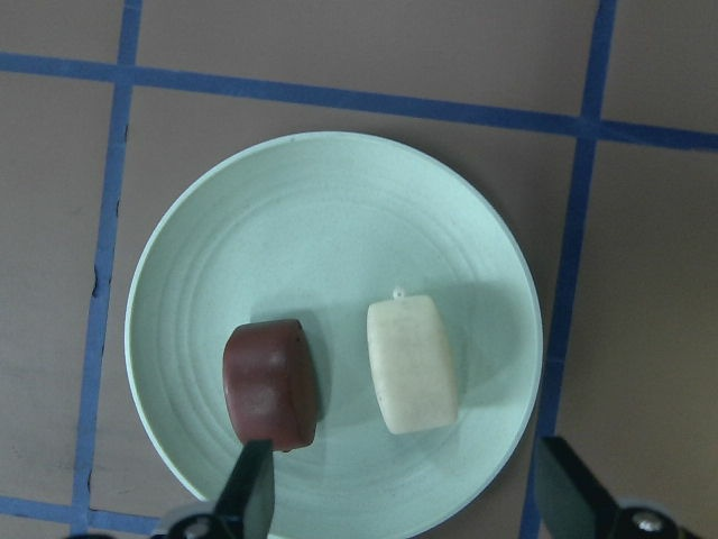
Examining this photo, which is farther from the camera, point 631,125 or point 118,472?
point 118,472

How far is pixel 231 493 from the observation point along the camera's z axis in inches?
4.72

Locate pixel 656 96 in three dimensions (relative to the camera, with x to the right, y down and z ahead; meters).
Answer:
(0.144, -0.085, 0.254)

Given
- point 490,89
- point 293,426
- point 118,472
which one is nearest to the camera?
point 293,426

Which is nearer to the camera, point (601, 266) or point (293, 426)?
point (293, 426)

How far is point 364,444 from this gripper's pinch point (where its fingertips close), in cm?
11.4

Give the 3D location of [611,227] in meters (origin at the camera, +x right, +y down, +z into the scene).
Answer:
(0.124, -0.020, 0.259)

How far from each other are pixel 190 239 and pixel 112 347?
0.077 meters

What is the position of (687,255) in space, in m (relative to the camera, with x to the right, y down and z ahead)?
(0.160, -0.006, 0.257)

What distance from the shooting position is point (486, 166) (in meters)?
0.261

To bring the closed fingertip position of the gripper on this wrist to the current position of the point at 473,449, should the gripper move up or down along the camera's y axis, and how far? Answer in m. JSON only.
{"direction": "down", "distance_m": 0.030}

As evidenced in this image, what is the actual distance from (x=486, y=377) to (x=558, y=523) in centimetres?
12.5

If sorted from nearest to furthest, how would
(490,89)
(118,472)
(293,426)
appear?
1. (293,426)
2. (490,89)
3. (118,472)

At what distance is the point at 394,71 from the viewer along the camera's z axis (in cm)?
26.2

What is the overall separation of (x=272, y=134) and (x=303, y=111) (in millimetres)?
20

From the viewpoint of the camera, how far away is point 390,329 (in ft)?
0.770

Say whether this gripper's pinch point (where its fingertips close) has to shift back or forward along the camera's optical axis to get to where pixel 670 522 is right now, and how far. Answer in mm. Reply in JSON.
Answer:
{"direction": "back", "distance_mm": 56}

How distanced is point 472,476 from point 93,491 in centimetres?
20.4

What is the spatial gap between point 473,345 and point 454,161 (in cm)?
9.3

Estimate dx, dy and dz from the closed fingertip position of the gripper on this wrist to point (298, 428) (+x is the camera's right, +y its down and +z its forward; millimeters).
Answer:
(-42, 15, 78)

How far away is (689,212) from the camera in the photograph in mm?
256

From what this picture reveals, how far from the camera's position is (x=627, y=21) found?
254 mm

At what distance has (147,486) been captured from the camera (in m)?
0.280

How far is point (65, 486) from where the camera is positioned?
11.15 inches

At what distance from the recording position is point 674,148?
255 mm

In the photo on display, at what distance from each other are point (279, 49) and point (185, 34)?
0.165ft

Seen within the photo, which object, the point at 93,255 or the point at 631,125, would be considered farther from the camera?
the point at 93,255
